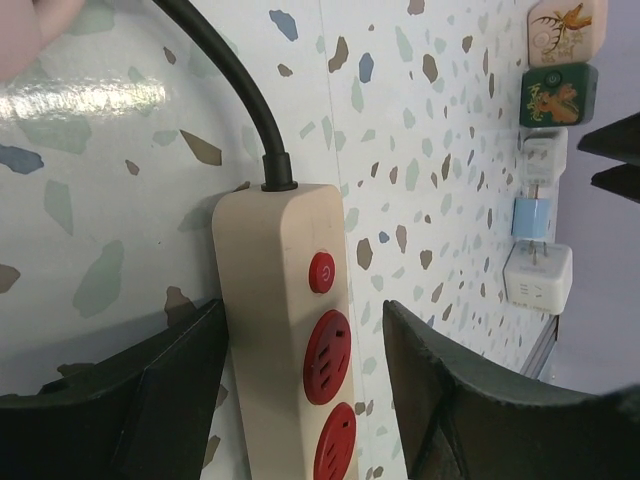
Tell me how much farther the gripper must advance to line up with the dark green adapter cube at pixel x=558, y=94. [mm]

Approximately 269 mm.

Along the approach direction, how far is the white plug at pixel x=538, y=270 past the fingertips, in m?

Approximately 0.17 m.

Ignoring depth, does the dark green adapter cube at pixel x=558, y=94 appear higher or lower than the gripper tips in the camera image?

Higher.

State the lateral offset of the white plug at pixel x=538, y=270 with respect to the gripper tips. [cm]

23 cm to the right.

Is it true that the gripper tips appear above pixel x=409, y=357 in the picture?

Yes.

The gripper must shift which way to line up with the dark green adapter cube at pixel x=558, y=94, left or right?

Right.

